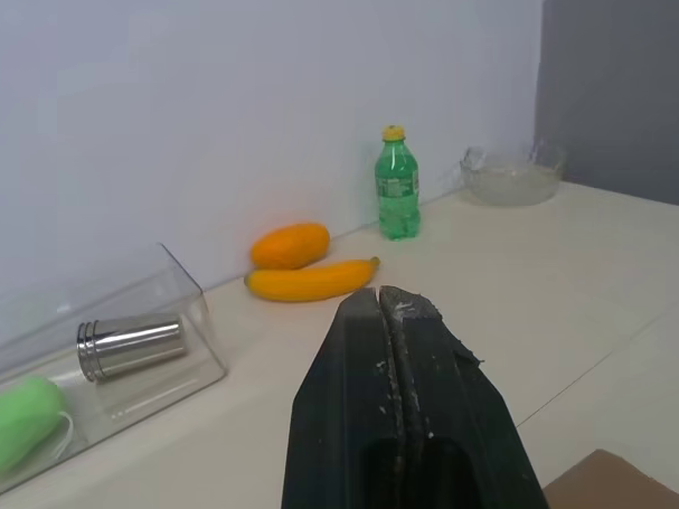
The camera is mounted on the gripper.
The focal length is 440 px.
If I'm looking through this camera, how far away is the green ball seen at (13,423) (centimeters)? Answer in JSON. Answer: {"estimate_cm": 37.2}
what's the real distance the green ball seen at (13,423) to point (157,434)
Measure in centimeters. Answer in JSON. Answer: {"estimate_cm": 11.7}
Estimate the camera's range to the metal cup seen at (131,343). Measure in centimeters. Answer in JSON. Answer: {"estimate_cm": 45.1}
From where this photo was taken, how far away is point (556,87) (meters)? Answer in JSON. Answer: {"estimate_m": 0.773}
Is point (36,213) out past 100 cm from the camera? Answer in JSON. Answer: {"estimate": false}
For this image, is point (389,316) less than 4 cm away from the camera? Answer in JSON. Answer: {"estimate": false}
